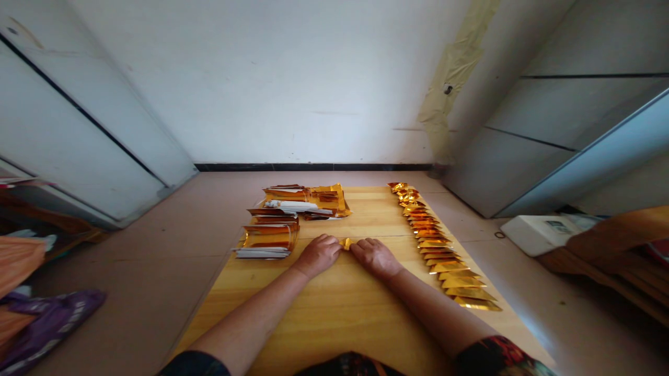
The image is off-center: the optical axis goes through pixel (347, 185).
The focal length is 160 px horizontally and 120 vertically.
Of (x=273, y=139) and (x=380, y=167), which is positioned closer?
(x=273, y=139)

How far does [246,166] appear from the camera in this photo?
1.668m

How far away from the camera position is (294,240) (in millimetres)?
441

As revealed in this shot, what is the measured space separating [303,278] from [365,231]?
0.222 meters

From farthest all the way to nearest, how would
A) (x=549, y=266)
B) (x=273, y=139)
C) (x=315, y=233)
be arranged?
1. (x=273, y=139)
2. (x=549, y=266)
3. (x=315, y=233)

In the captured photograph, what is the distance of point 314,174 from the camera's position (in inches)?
65.17

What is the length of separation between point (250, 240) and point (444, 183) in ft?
5.691

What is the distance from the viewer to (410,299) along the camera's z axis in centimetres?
30.3

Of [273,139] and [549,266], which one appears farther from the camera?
[273,139]

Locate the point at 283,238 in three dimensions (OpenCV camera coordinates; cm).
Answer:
(-17.0, 18.5, 43.6)

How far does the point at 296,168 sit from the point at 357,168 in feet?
2.151

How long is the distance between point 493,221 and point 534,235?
28.4 centimetres

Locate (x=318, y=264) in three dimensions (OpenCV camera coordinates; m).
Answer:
(-0.060, 0.216, 0.340)

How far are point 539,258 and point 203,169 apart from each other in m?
2.781

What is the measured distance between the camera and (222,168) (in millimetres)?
1652

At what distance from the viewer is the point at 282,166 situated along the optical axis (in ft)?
5.530

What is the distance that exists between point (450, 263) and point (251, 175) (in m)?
1.835

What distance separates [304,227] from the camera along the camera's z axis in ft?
1.617

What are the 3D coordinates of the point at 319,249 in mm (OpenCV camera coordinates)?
(-60, 184, 359)

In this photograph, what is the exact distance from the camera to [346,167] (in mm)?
1791

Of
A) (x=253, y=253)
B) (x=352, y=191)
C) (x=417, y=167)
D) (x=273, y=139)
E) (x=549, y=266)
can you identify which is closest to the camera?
(x=253, y=253)

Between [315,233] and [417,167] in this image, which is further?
[417,167]

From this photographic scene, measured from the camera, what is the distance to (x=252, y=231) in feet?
1.419
